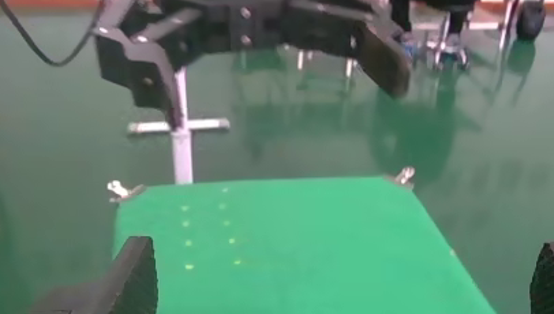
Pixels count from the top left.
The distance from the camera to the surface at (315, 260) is 104.4 centimeters.
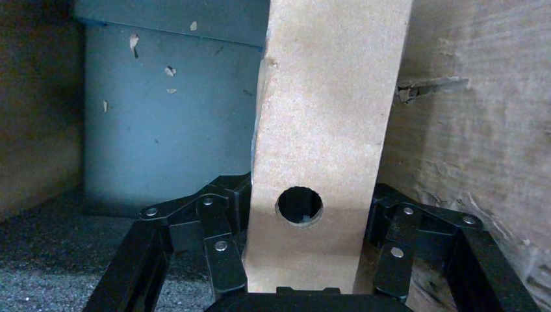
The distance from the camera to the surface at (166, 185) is 28.1 centimeters.
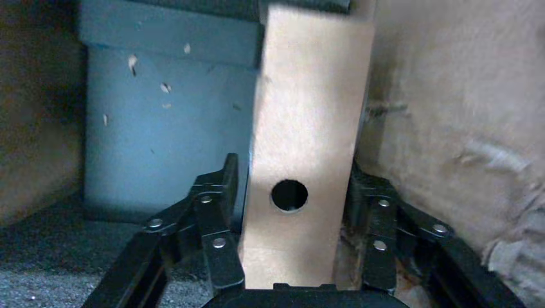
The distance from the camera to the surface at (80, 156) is 30.8 centimeters.
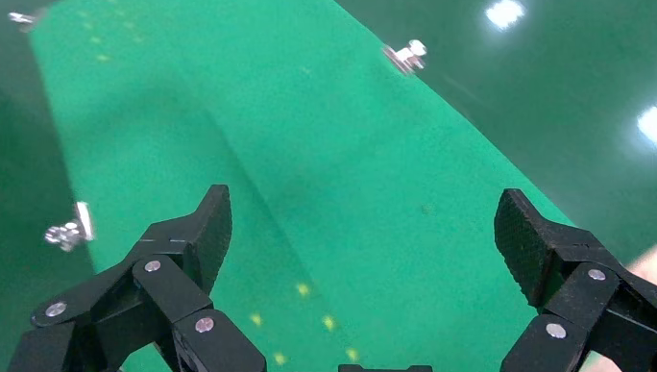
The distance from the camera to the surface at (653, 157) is 52.9 centimeters.
